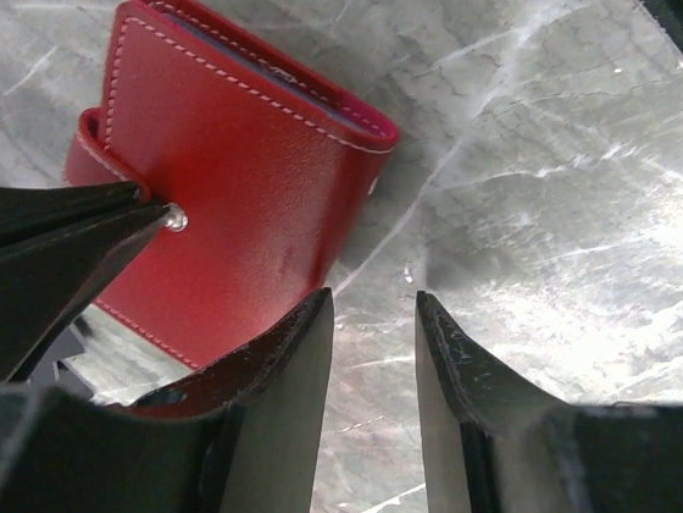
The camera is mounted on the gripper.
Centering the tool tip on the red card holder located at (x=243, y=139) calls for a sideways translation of 3 cm left.
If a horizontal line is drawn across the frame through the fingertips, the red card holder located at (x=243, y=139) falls above it.
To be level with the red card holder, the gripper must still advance 2 cm.
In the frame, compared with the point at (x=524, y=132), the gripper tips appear lower.
